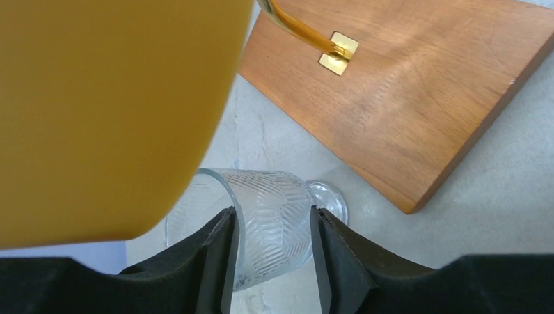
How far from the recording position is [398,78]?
7.32 inches

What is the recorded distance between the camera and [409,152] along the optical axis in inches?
6.99

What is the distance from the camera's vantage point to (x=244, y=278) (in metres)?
0.148

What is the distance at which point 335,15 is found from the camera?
0.735ft

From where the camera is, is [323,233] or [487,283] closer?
[487,283]

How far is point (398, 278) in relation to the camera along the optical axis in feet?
0.185

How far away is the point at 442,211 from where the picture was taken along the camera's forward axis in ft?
0.589

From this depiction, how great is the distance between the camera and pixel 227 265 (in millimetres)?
129

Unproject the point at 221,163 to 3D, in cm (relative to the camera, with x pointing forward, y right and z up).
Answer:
(34.2, -6.2, -0.7)

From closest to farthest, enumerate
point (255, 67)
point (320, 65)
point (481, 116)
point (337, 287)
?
1. point (337, 287)
2. point (481, 116)
3. point (320, 65)
4. point (255, 67)

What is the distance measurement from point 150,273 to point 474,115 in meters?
0.165

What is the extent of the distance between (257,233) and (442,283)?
114mm

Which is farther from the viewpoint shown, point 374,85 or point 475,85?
point 374,85

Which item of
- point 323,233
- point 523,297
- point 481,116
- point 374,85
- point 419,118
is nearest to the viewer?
point 523,297

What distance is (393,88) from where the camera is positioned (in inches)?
7.38

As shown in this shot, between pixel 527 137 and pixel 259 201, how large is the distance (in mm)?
143

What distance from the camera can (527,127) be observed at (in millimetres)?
155

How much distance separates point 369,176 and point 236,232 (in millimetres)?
99

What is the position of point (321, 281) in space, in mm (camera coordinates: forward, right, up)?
(138, 21, -58)

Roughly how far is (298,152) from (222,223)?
5.81 inches

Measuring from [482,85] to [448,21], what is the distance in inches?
1.66

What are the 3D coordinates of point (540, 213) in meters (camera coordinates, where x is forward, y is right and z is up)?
(0.148, 0.132, -0.028)

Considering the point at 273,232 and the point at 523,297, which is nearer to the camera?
the point at 523,297
